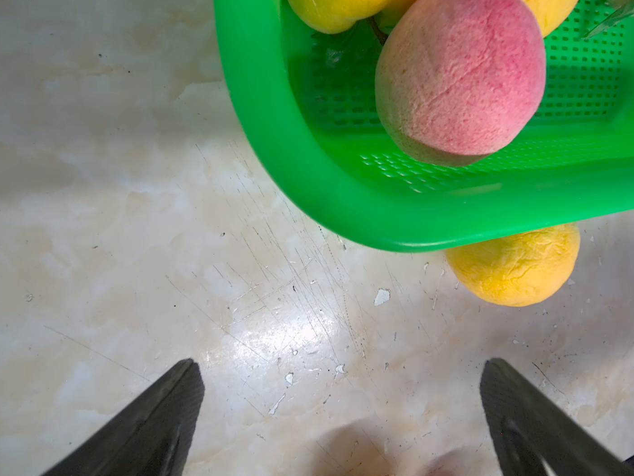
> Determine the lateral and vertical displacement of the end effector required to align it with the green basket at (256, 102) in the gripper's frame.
Left: 2.1 centimeters, then up: 7.5 centimeters.
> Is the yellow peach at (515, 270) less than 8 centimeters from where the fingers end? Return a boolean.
False
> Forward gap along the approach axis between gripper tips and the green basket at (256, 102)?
Roughly 2.2 centimeters.
